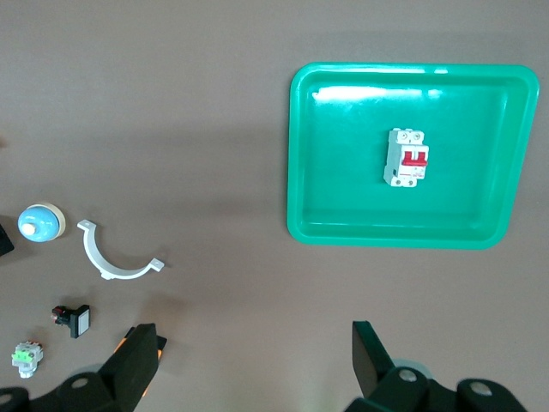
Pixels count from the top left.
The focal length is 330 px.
**Question:** Can you estimate how wide the green tray actually is in cm? A rough figure will do. Return JSON.
**Answer:** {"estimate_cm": 34}

